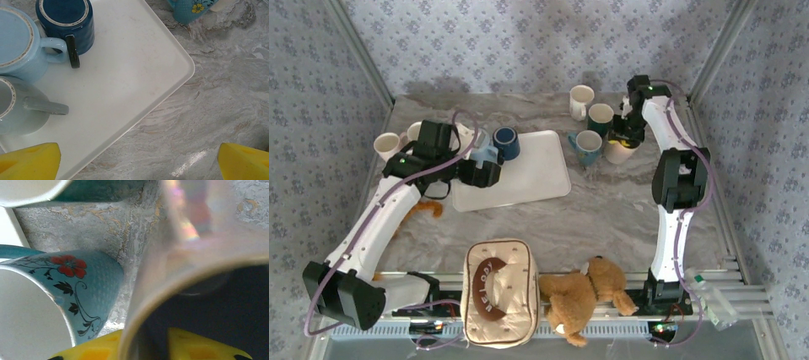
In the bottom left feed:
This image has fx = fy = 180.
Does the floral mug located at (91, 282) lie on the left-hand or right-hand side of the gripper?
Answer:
Left
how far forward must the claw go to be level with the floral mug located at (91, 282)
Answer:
1.6 in
